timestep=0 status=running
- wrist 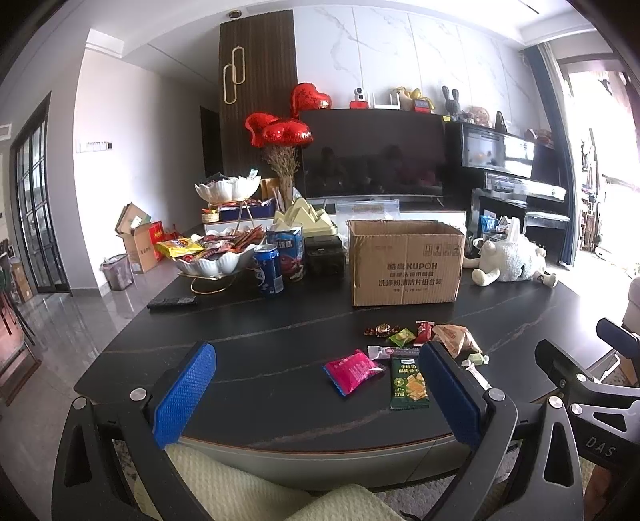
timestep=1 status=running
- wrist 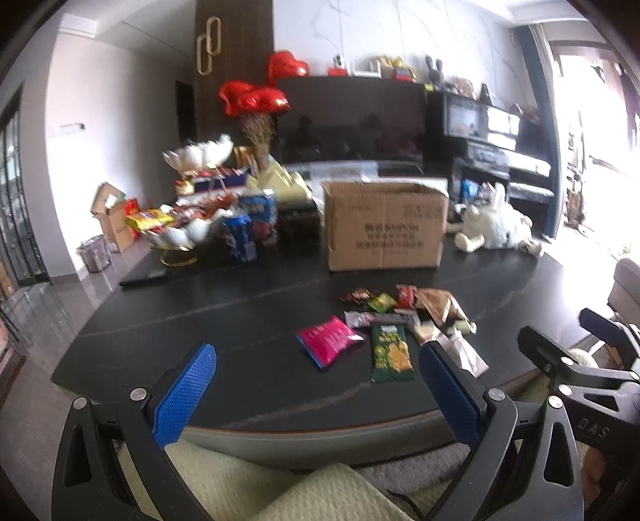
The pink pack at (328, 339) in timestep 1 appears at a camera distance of 12.1 inches.
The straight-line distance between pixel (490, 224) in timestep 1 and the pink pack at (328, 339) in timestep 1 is 20.8 inches.
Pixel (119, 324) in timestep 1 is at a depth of 14.2 inches.
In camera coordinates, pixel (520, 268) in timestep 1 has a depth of 18.0 inches.
